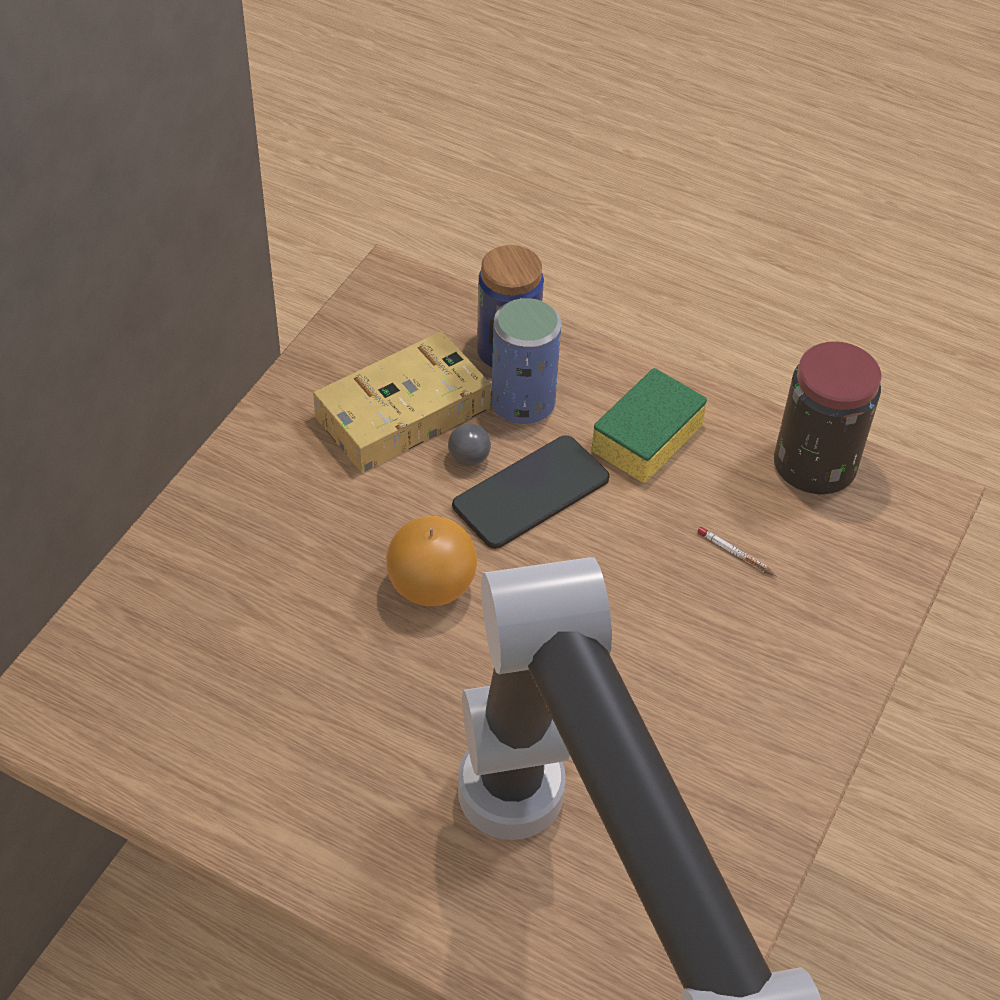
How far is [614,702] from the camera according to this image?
1084mm

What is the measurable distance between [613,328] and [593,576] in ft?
6.148

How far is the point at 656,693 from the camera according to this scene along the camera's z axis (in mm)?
1514

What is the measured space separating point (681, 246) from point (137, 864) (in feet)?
4.913

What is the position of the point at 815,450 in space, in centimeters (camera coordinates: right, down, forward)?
(30.2, -4.7, 160.9)

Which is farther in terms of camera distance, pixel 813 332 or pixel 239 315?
pixel 813 332

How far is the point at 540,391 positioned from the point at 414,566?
259 mm

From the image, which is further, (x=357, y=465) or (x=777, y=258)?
(x=777, y=258)

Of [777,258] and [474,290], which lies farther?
[777,258]

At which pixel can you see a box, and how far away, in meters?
(401, 401), 1.673 meters

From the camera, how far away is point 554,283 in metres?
3.012

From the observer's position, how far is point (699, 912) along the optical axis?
1033 millimetres

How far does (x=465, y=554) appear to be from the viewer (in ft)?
5.006

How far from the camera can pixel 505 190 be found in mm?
3165

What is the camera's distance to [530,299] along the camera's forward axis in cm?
165.1

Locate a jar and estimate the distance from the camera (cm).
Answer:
(827, 417), 157.0 cm

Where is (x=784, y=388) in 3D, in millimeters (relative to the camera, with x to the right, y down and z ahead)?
(486, -190, 2866)

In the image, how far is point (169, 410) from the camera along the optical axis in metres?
1.931

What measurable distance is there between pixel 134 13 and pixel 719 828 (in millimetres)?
915
